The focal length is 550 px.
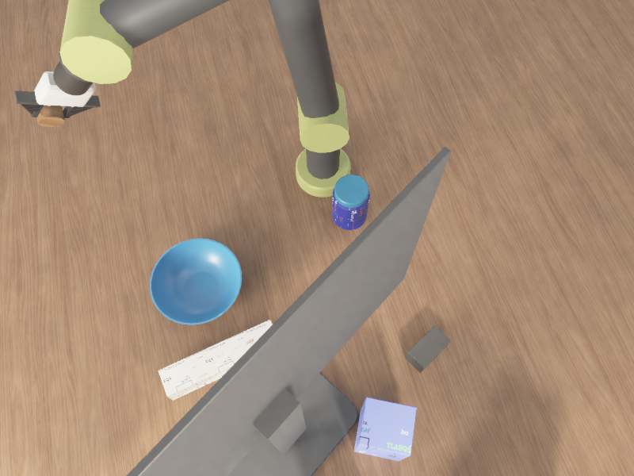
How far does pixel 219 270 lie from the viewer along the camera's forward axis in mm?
1020

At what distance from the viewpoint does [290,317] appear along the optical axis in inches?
18.68

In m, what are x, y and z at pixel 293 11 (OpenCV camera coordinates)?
(-0.030, -0.288, 0.697)

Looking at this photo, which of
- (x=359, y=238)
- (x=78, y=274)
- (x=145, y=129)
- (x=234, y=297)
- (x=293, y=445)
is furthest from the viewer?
(x=145, y=129)

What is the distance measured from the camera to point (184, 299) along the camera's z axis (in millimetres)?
1000

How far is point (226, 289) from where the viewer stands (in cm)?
100.4

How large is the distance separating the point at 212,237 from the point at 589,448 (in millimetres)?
747

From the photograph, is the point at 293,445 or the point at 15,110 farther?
the point at 15,110

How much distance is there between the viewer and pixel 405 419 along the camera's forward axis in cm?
78.2

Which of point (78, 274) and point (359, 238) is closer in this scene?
point (359, 238)

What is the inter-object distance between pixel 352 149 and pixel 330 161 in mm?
138

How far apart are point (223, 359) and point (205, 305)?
12.1cm

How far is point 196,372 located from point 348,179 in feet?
1.39

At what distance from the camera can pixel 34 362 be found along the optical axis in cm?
95.8

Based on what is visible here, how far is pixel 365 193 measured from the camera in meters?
0.97

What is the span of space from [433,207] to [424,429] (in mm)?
418

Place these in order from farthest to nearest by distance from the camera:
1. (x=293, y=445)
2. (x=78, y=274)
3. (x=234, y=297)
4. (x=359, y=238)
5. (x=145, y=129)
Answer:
(x=145, y=129), (x=78, y=274), (x=234, y=297), (x=293, y=445), (x=359, y=238)

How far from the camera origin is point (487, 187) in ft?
3.60

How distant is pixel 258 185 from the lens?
3.629 ft

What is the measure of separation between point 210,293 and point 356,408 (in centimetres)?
33.2

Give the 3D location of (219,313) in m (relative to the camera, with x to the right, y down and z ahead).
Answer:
(-0.172, 0.133, 0.962)

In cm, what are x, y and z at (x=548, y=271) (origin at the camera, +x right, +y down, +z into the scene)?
(43.1, 6.3, 102.0)

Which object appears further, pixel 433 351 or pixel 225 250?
pixel 225 250
